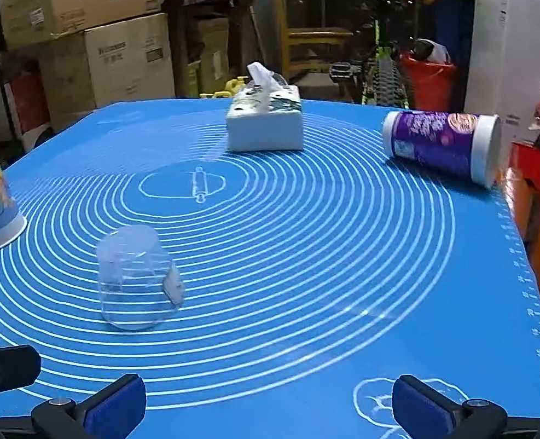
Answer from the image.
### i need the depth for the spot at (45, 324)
0.251 metres.

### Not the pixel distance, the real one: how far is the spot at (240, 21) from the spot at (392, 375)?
1.957 metres.

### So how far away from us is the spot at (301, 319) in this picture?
0.247 metres.

